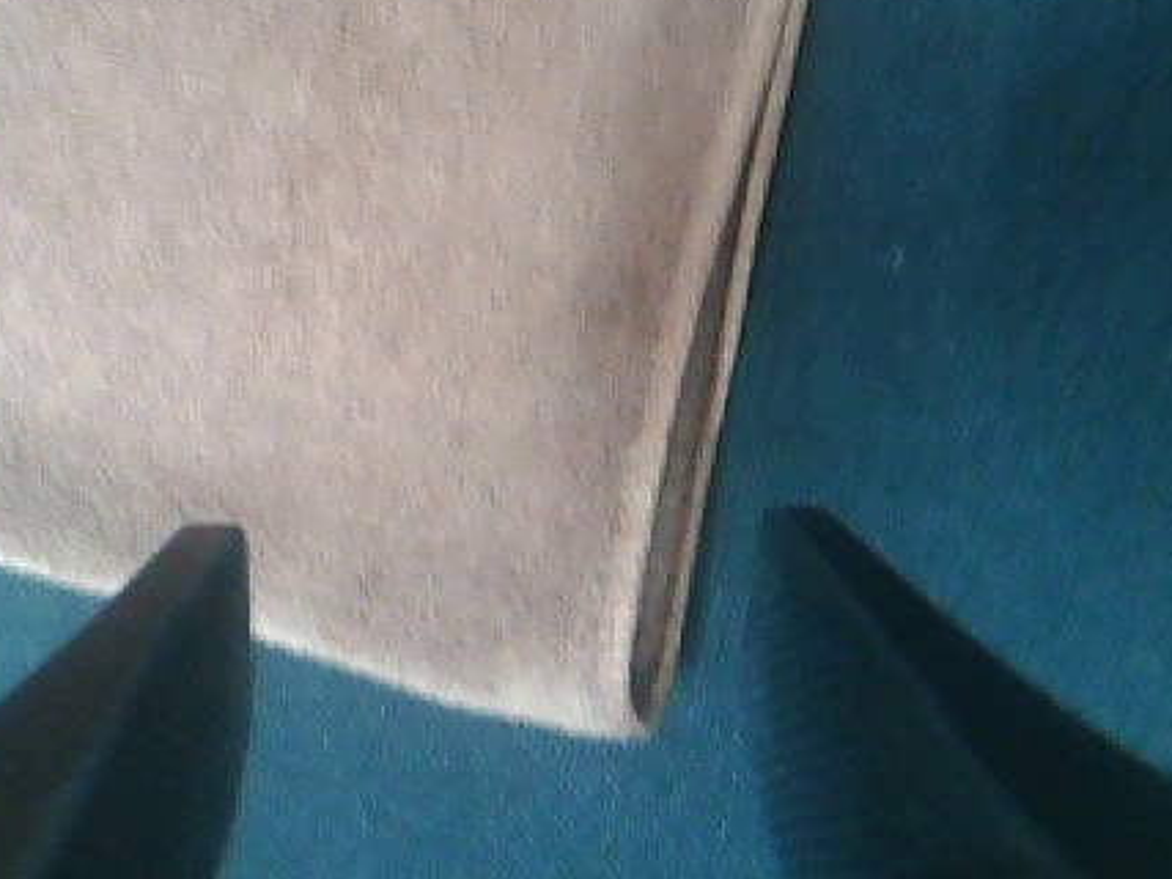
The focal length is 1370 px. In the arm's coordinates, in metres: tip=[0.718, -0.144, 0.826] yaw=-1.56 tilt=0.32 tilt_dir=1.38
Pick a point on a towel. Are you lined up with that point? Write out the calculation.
Towel: at (193, 83)
Spot straight below the gripper: (639, 347)
Offset right in the image ≈ -0.066 m
Offset up in the image ≈ 0.032 m
Image right, in the arm's axes = (cos(yaw), sin(yaw)) = (cos(-1.56), sin(-1.56)) = (0.011, -1.000)
Image up, in the arm's axes = (-sin(yaw), cos(yaw)) = (1.000, 0.011)
Move = offset right * image right + offset up * image up = -0.066 * (0.011, -1.000) + 0.032 * (1.000, 0.011) = (0.031, 0.066) m
New position = tip + move = (0.718, -0.144) + (0.031, 0.066) = (0.749, -0.078) m
Length of the move = sqrt(0.031^2 + 0.066^2) = 0.073 m
Lined up (within 0.02 m)? 0.073 >= 0.02, so no
